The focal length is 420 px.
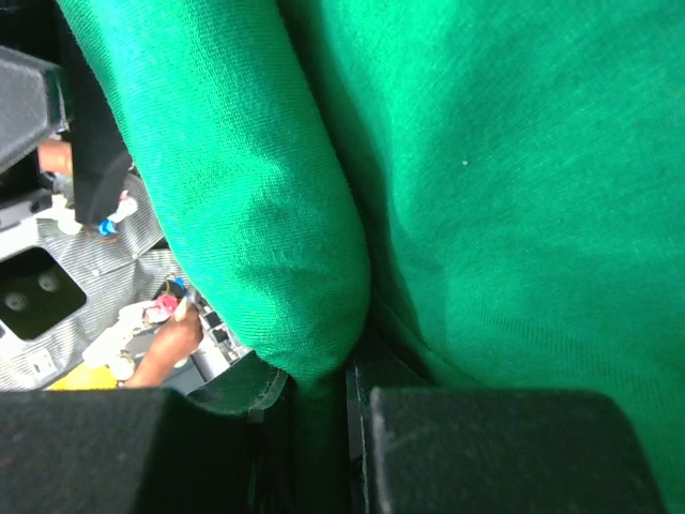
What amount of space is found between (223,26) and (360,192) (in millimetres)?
45

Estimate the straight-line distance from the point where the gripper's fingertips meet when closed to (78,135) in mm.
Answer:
139

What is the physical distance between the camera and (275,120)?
0.266ft

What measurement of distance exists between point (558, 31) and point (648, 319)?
0.142 ft

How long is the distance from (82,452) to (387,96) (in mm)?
67

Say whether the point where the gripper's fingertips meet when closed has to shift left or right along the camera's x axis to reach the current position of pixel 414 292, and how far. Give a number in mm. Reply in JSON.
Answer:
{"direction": "right", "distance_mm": 22}

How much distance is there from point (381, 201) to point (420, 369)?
4.2 centimetres

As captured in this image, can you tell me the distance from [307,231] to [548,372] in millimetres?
53

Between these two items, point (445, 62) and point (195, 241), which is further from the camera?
point (195, 241)

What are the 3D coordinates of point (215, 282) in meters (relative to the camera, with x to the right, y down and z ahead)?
(-0.028, 0.005, 0.091)

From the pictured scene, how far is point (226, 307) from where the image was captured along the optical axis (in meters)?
0.093

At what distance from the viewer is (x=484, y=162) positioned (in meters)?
0.066

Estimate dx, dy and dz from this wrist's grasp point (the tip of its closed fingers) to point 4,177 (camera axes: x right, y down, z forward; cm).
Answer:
(-14.9, -5.7, 4.0)

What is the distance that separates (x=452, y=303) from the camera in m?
0.088

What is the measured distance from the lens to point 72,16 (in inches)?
3.44

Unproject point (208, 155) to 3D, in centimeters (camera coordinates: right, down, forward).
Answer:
(-2.7, -2.0, 8.3)

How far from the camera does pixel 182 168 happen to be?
8.6 centimetres

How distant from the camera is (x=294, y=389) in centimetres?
8.9

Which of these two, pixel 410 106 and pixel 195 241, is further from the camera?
pixel 195 241

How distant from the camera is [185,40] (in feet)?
0.245

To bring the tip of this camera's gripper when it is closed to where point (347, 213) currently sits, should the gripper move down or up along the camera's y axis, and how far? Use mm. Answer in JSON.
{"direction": "up", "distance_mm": 30}

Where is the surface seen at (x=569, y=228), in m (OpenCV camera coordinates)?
(0.034, -0.005, 0.063)

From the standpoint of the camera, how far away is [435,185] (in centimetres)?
7.4

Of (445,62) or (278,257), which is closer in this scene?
(445,62)
